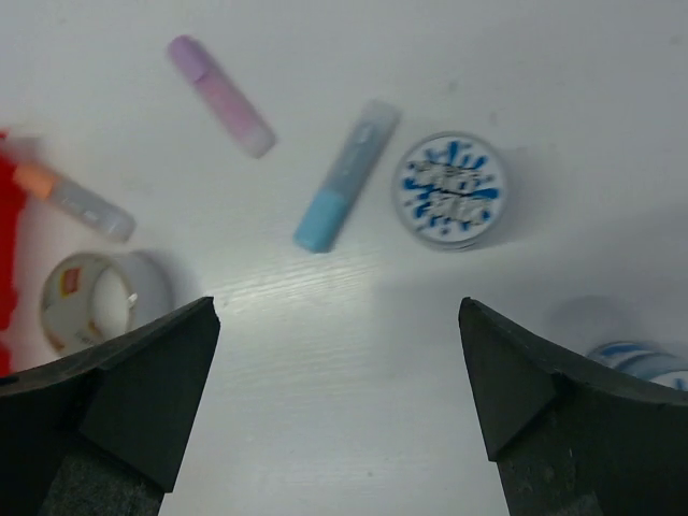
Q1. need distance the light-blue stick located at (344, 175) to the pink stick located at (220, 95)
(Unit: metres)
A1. 0.120 m

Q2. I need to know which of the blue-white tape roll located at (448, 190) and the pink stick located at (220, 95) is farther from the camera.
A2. The pink stick

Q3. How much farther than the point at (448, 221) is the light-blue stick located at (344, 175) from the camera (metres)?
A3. 0.069 m

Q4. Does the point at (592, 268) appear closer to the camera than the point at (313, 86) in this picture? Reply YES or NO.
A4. YES

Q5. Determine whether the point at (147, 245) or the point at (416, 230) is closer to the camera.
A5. The point at (416, 230)

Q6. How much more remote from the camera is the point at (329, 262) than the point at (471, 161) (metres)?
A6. 0.087 m

